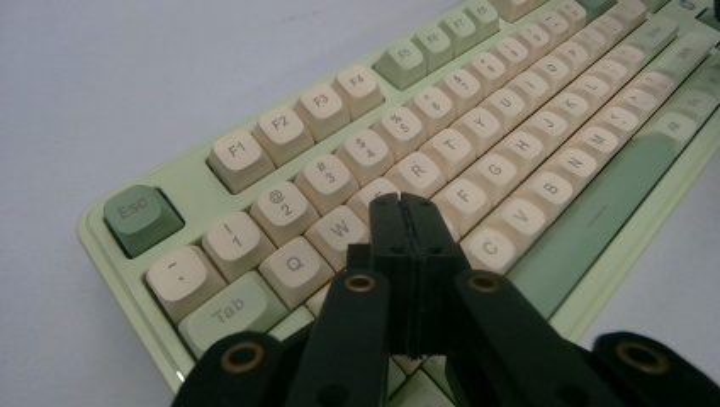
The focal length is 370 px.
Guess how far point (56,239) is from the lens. Approx. 150 mm.
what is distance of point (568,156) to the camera Approx. 148 mm.
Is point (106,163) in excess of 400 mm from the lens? No.
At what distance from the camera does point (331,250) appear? Approx. 119 mm.
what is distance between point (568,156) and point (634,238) Approx. 39 mm.
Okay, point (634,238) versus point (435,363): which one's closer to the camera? Point (435,363).
